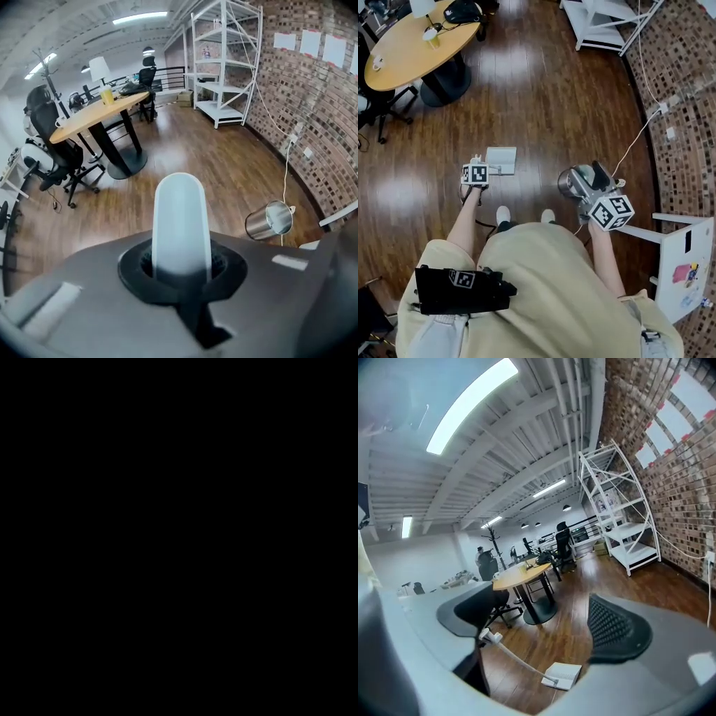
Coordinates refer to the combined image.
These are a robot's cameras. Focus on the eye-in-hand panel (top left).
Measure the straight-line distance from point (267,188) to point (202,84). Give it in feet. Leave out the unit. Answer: 6.2
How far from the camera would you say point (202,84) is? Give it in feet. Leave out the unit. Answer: 4.7
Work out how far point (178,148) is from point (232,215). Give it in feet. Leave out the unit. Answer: 3.3
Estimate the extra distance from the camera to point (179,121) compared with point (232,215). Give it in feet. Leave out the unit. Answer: 3.2
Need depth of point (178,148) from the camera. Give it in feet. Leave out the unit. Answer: 4.4
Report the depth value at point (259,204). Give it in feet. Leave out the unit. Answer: 2.8
